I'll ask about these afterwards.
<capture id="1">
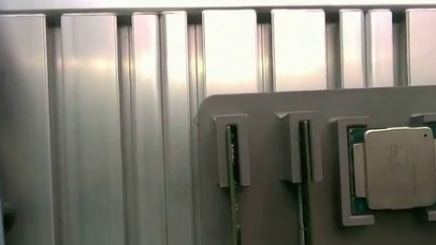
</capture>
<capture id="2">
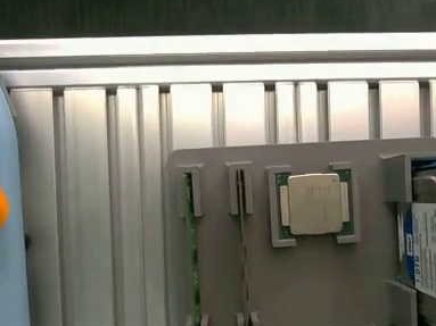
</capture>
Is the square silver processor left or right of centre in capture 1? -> Right.
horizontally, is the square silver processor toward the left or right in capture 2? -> Right.
